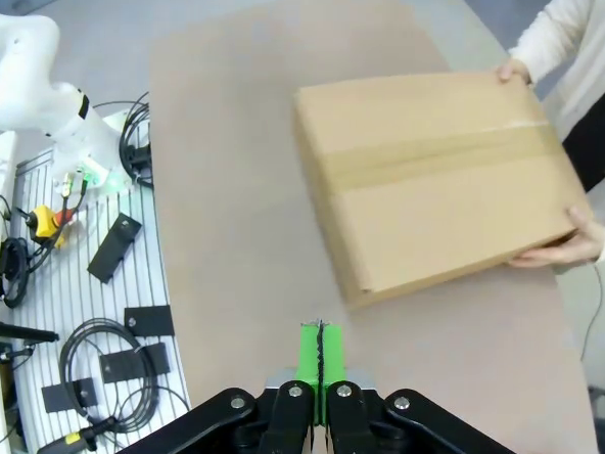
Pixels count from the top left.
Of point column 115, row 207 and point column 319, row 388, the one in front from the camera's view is point column 319, row 388.
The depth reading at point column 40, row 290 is seventy-one centimetres.
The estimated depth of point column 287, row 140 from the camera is sixty-one centimetres.
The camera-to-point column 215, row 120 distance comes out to sixty-four centimetres.
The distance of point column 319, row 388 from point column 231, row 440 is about three centimetres.
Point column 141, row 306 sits sixty-eight centimetres from the camera.
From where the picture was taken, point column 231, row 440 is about nine centimetres away.
